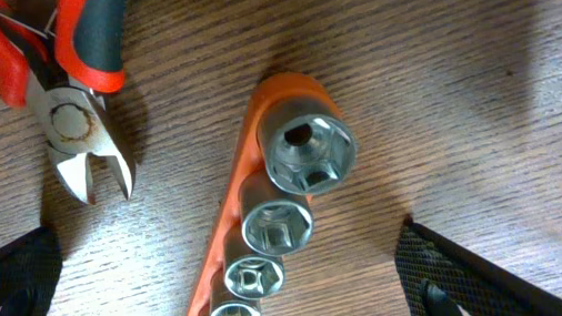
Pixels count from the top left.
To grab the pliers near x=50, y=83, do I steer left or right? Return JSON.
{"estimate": "left"}
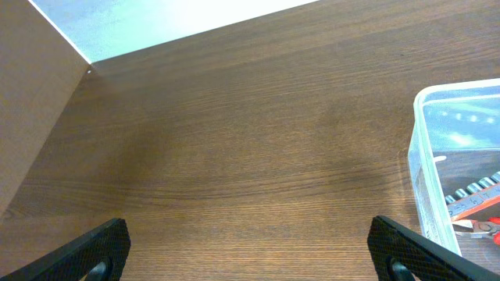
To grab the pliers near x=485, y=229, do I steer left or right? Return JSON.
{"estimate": "right"}
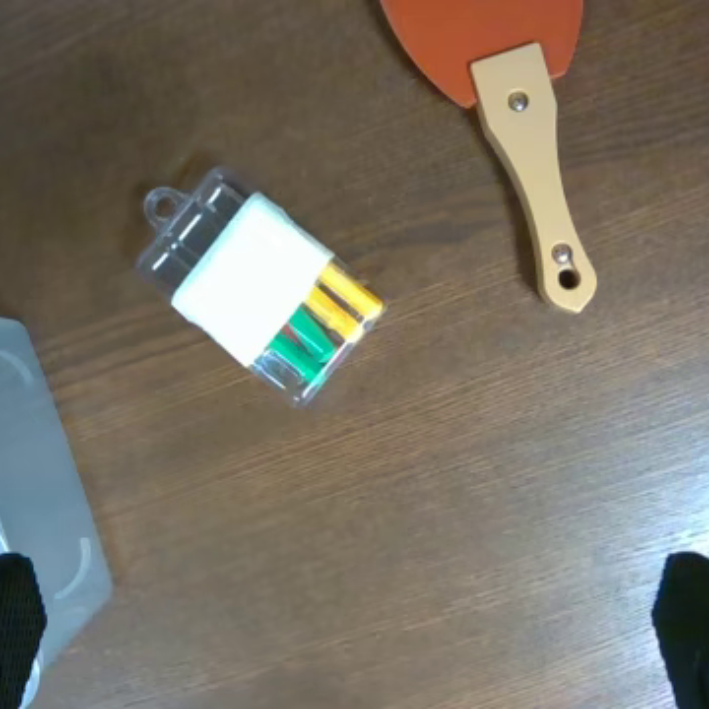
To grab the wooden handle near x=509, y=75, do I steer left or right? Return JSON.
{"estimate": "right"}
